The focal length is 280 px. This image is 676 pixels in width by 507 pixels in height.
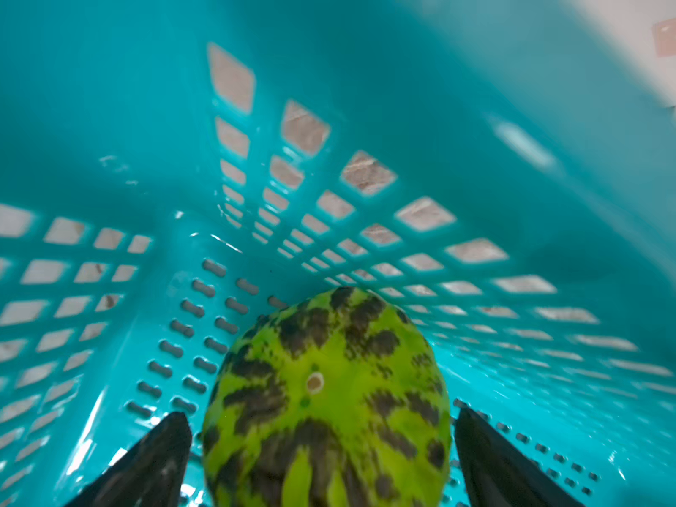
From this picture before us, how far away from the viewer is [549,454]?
0.162 metres

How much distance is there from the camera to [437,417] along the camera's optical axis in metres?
0.079

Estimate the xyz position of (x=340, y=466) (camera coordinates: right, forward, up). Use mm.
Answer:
(0, 65, -47)

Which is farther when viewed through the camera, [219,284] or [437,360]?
[437,360]

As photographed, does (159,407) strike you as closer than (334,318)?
No

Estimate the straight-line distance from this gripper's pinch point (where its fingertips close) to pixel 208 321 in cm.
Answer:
6.6

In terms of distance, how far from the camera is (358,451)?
67 millimetres

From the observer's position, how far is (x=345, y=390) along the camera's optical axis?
7.5 centimetres

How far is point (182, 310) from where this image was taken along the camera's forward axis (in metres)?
0.122

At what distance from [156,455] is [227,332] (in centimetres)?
5.6

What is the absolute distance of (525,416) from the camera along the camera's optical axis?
0.516 feet

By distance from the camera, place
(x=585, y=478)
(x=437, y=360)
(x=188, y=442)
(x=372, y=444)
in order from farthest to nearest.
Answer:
(x=585, y=478) → (x=437, y=360) → (x=188, y=442) → (x=372, y=444)

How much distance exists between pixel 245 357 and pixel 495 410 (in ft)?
0.457

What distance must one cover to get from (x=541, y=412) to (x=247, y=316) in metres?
0.165

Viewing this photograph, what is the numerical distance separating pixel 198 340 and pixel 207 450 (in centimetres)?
5.6

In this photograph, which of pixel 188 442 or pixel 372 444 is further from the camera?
pixel 188 442

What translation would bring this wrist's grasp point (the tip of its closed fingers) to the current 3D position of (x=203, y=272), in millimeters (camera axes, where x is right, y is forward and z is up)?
(-55, 29, 46)

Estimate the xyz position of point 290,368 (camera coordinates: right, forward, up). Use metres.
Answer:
(-0.014, 0.080, -0.031)

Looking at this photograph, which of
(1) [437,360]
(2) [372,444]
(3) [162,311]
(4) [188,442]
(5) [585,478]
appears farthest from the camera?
(5) [585,478]

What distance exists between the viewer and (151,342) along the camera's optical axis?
12.0 centimetres

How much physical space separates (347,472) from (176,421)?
2.24 inches

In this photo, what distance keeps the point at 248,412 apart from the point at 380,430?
35mm

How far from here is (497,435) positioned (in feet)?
0.257

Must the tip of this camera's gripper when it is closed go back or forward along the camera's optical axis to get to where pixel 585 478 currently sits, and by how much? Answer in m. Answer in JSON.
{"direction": "forward", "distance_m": 0.075}

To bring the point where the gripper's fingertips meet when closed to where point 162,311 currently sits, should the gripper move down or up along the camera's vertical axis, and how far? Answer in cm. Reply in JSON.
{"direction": "up", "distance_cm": 3.0}

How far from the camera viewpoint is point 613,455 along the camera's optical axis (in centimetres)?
17.0

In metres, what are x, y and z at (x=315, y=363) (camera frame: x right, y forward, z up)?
(-0.007, 0.080, -0.029)
